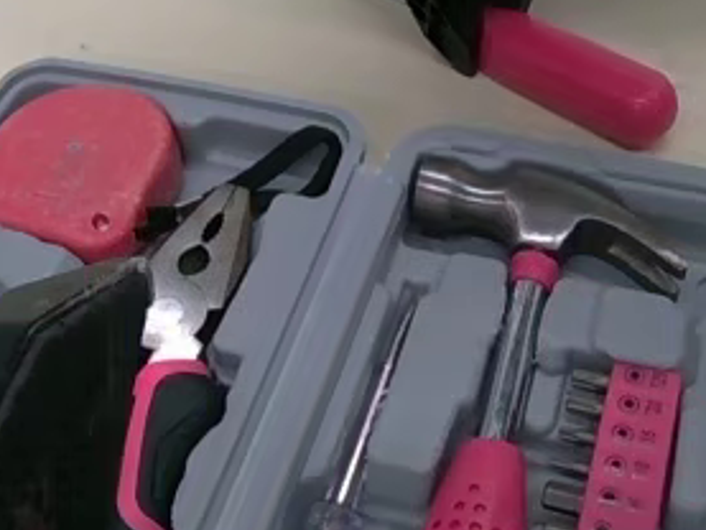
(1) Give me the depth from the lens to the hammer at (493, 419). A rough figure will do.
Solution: 23 cm
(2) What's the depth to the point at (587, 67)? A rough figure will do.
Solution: 29 cm
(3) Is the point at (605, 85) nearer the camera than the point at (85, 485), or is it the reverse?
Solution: the point at (85, 485)
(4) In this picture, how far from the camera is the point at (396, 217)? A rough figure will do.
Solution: 26 cm
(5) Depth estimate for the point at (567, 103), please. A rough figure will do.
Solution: 29 cm
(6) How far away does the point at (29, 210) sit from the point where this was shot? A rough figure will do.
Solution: 27 cm
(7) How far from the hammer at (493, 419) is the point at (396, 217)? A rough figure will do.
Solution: 6 cm
